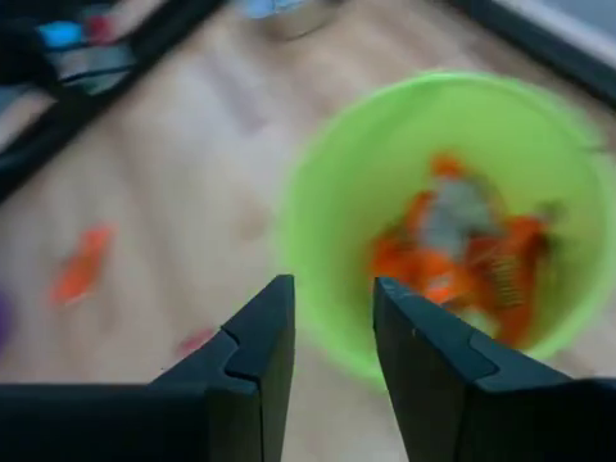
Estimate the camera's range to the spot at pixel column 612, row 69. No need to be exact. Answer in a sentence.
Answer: Its depth is about 0.27m.
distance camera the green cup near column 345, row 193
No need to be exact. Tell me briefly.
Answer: Depth: 0.25m.
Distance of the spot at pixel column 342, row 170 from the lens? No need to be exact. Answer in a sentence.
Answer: The spot at pixel column 342, row 170 sits about 0.24m away.
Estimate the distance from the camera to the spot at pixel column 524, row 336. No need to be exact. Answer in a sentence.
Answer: It's about 0.22m away.
